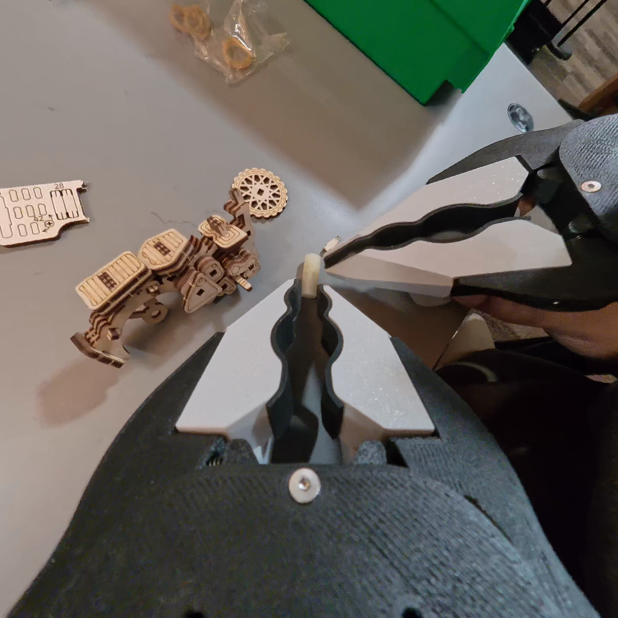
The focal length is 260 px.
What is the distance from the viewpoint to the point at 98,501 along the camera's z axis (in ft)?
0.168

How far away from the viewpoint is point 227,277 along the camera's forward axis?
126 millimetres

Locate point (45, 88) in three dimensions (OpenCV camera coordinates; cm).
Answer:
(-14.1, -11.7, 13.8)

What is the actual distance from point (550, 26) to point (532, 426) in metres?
2.752

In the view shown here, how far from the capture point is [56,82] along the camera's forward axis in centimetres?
14.1

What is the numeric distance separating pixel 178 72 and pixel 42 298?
15.7 centimetres

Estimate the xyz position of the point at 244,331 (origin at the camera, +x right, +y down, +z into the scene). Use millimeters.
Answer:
(-24, 8, 96)

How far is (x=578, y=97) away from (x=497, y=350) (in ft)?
9.101

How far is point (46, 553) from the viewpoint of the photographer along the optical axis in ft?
0.330

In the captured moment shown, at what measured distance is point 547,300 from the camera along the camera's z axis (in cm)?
10.0

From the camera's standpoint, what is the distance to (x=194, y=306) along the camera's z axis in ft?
0.378

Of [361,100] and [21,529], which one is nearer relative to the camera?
[21,529]

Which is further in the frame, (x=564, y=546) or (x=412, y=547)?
(x=564, y=546)

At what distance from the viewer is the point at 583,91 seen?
1.848 m

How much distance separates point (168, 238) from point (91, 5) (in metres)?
0.179

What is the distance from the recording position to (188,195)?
14.8cm

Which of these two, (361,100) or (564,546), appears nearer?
(564,546)
